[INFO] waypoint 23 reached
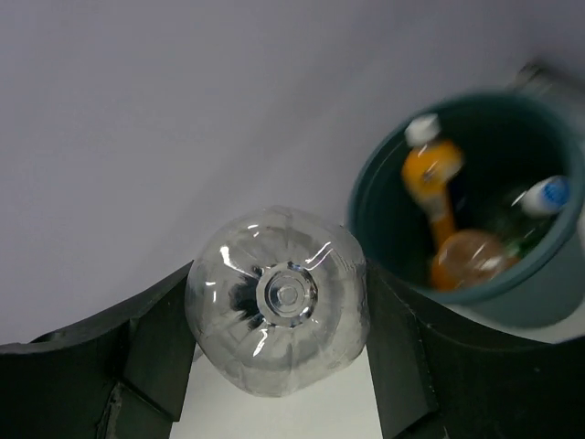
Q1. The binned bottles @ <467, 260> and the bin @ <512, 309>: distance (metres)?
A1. 0.071

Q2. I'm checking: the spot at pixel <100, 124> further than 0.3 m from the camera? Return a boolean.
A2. true

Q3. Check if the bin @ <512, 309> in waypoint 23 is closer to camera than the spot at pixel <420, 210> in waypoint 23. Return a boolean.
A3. true

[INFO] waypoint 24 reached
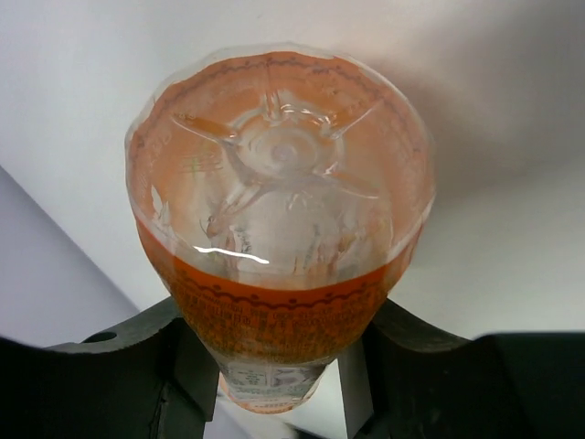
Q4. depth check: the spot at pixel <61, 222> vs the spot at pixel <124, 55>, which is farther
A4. spot at pixel <61, 222>

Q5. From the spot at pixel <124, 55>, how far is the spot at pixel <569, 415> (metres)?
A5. 0.201

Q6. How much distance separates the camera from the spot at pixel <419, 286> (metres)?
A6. 0.156

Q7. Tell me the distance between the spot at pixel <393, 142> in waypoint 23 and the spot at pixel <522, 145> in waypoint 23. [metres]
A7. 0.135

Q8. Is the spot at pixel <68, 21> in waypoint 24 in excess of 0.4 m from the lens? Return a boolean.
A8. false

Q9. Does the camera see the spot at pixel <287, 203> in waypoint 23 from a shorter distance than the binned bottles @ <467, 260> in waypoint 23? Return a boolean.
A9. false

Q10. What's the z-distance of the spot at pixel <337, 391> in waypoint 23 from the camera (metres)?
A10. 0.614

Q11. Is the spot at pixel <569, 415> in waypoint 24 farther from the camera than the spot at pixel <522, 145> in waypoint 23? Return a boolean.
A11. false

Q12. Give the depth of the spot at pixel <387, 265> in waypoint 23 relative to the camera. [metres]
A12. 0.407

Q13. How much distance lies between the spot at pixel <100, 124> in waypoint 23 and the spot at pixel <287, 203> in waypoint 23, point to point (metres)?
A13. 0.347

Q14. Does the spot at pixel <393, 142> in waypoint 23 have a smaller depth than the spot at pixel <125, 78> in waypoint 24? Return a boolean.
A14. false

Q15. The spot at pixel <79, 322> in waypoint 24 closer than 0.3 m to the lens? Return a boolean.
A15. false

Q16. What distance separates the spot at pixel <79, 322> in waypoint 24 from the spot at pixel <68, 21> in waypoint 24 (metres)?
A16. 0.405

